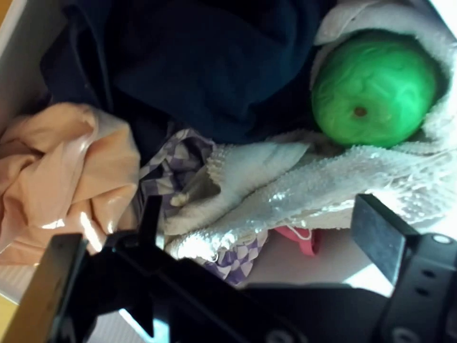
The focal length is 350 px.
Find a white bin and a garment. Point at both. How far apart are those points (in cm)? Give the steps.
White bin: at (10, 86), depth: about 23.1 cm
Garment: at (194, 62), depth: about 19.5 cm
Gap in the image plane: about 12.2 cm
Depth gap = 23.1 - 19.5 = 3.6 cm
Total distance = sqrt(gap in the image plane^2 + depth gap^2) = sqrt(12.2^2 + 3.6^2) = 12.7 cm
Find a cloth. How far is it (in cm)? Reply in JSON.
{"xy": [50, 186], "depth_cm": 24.8}
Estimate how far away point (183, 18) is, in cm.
19.3
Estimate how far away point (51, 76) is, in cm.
22.9
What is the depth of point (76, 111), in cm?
23.4
